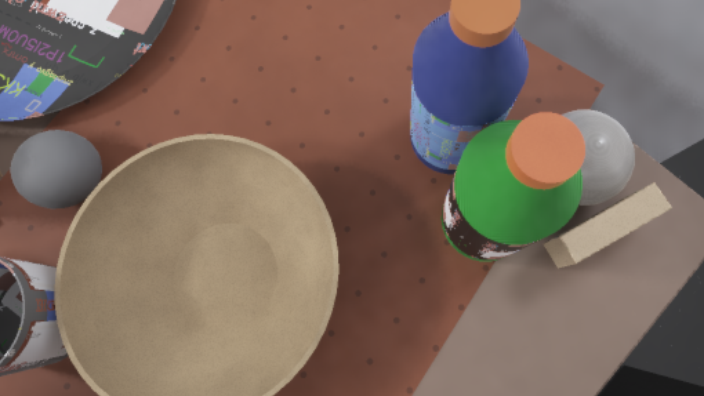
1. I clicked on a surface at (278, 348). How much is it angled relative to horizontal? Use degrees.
~45 deg
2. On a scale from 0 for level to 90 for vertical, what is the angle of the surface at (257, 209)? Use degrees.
~36 deg
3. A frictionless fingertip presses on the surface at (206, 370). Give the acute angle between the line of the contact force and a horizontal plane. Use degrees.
~48 deg
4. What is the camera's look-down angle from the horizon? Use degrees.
~78 deg
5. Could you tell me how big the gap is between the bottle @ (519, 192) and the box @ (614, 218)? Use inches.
~0.6 inches
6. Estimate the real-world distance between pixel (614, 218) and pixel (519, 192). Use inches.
~5.9 inches
